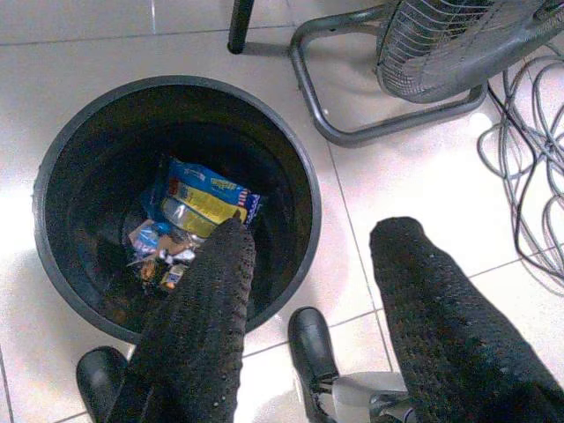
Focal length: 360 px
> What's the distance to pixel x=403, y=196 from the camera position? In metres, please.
0.702 metres
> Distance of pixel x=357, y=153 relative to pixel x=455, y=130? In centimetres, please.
24.5 centimetres
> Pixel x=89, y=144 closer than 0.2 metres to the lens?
no
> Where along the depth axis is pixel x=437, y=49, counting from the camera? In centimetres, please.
43.0 centimetres
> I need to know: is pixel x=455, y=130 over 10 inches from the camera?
yes
